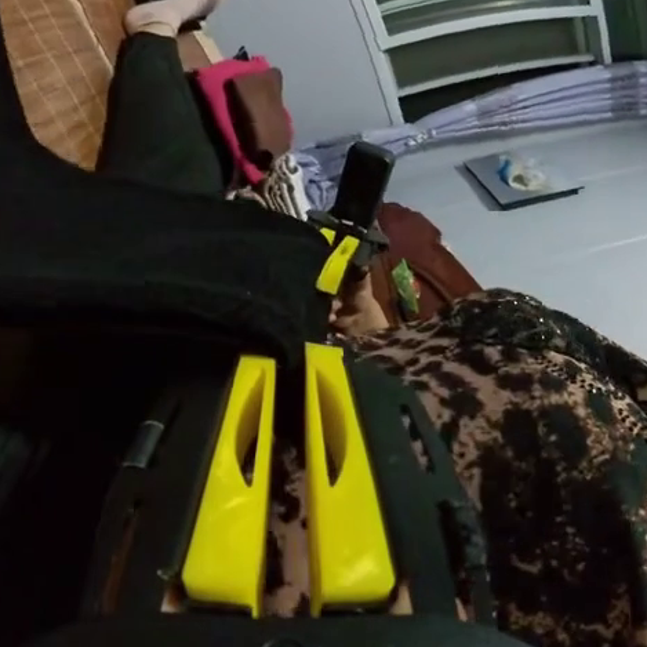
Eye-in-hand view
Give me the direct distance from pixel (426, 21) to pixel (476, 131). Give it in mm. 786
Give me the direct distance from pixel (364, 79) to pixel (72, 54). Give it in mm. 2135
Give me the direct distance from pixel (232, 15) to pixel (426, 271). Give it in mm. 1844
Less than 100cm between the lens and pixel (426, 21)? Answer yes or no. No.
